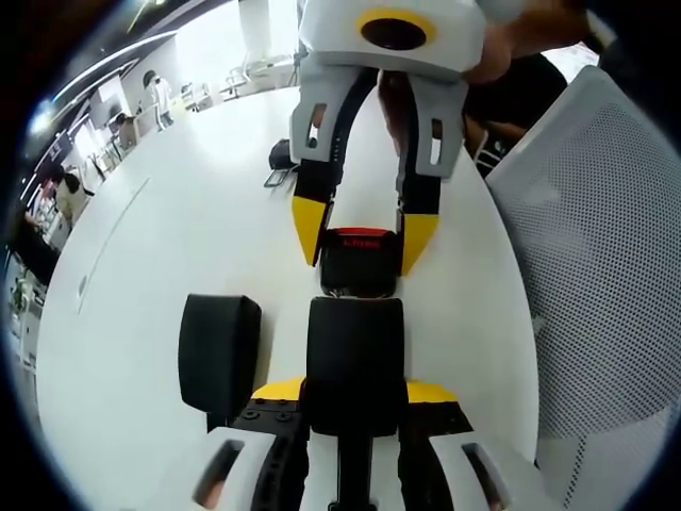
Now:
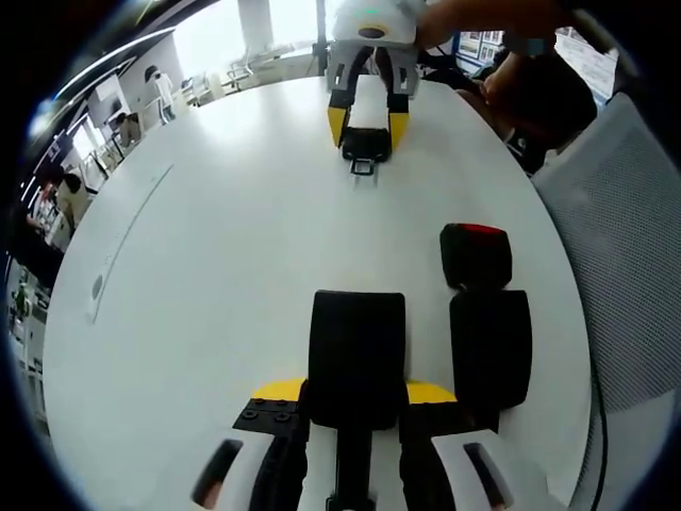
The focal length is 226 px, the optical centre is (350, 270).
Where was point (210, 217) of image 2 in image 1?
[174, 221]
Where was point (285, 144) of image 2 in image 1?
[247, 155]
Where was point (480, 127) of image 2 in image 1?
hidden
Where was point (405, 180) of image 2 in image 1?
hidden
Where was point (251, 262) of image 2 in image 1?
[191, 260]
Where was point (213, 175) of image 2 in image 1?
[186, 183]
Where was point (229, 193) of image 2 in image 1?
[192, 200]
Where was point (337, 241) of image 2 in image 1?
[254, 244]
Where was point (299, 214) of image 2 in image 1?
[234, 220]
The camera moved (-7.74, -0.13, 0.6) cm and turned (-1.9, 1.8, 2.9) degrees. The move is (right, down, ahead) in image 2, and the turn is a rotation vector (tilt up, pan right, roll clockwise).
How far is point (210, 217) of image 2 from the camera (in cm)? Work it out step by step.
In image 1: (174, 221)
Lens distortion: too large to triangulate
Depth by eye ~ 18.4 cm
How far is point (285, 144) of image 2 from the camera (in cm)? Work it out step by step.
In image 1: (247, 155)
Lens distortion: too large to triangulate
Depth by eye ~ 24.1 cm
